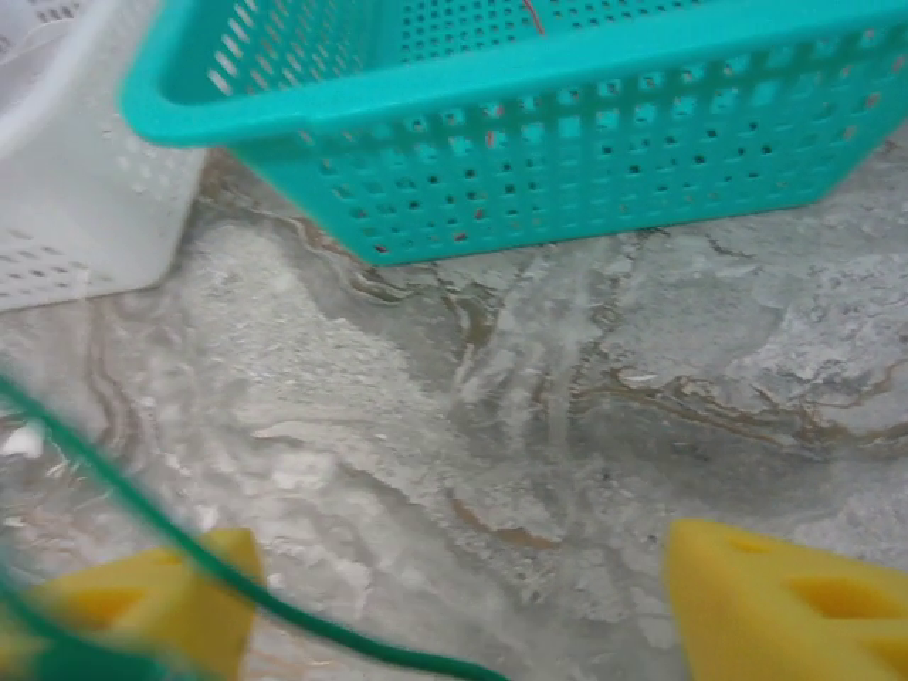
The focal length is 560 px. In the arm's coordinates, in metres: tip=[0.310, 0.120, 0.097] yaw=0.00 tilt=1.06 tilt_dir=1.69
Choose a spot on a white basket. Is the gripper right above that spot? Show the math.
White basket: at (95, 202)
Where the gripper would land: (522, 622)
Error right in the picture: about -0.140 m
Error up in the picture: about 0.139 m
Picture right, in the arm's axes = (cos(yaw), sin(yaw)) = (cos(0.00), sin(0.00)) = (1.000, 0.000)
Picture up, in the arm's axes = (-sin(yaw), cos(yaw)) = (0.000, 1.000)
Move = error right * picture right + error up * picture up = -0.140 * (1.000, 0.000) + 0.139 * (0.000, 1.000) = (-0.140, 0.139) m
Goal = tip + move = (0.310, 0.120) + (-0.140, 0.139) = (0.170, 0.259) m
Distance to move = sqrt((-0.140)^2 + 0.139^2) = 0.197 m
Lined up (within 0.02 m)? 0.197 >= 0.02, so no
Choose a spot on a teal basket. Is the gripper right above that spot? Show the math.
Teal basket: at (433, 128)
Where the gripper would land: (522, 622)
Error right in the picture: about -0.004 m
Error up in the picture: about 0.113 m
Picture right, in the arm's axes = (cos(yaw), sin(yaw)) = (cos(0.00), sin(0.00)) = (1.000, 0.000)
Picture up, in the arm's axes = (-sin(yaw), cos(yaw)) = (0.000, 1.000)
Move = error right * picture right + error up * picture up = -0.004 * (1.000, 0.000) + 0.113 * (0.000, 1.000) = (-0.004, 0.113) m
Goal = tip + move = (0.310, 0.120) + (-0.004, 0.113) = (0.306, 0.233) m
Distance to move = sqrt((-0.004)^2 + 0.113^2) = 0.113 m
Lined up (within 0.02 m)? 0.113 >= 0.02, so no
